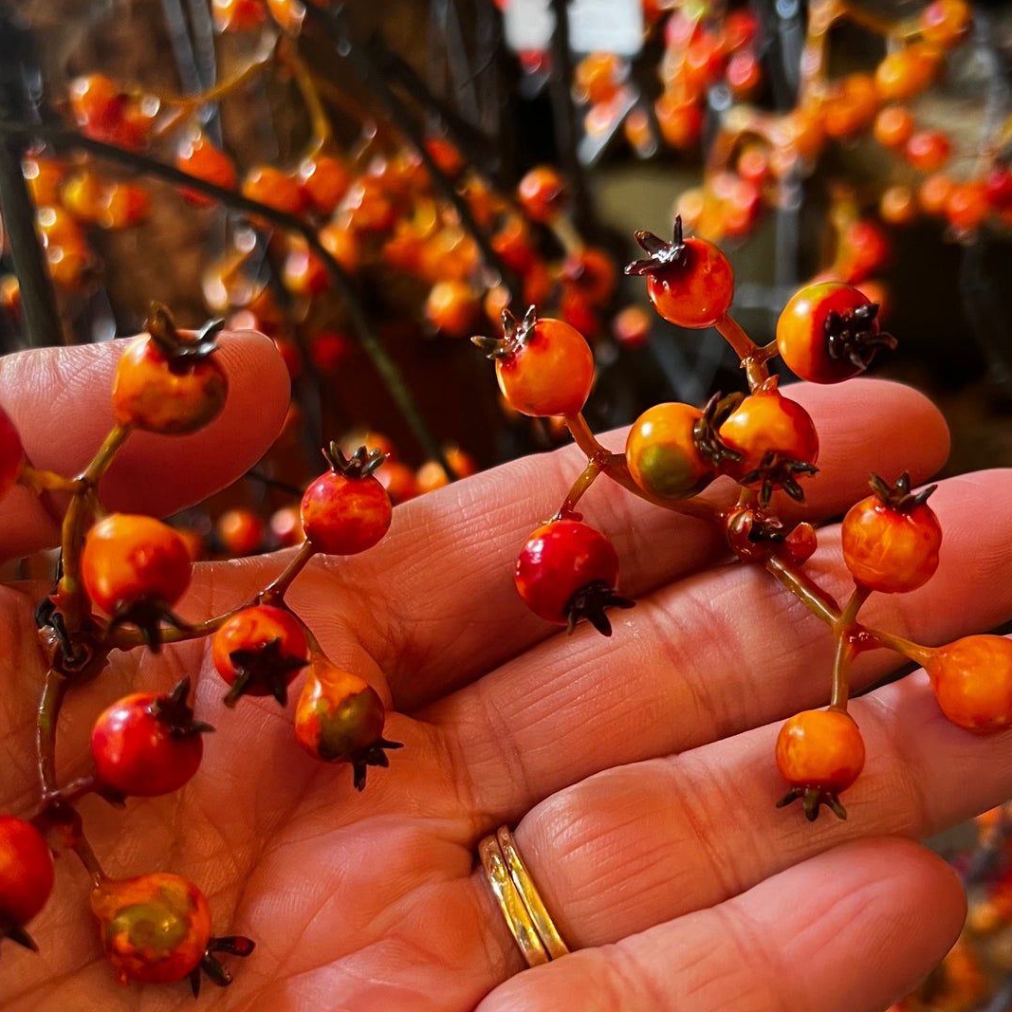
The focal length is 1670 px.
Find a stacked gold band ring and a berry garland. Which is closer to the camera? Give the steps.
Stacked gold band ring: pixel (519, 899), depth ~ 22.8 cm
Berry garland: pixel (120, 617), depth ~ 19.1 cm
Comparison: 19.1 < 22.8
Answer: berry garland
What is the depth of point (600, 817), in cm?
23.0
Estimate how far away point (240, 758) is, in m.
0.234
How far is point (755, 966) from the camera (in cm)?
21.2
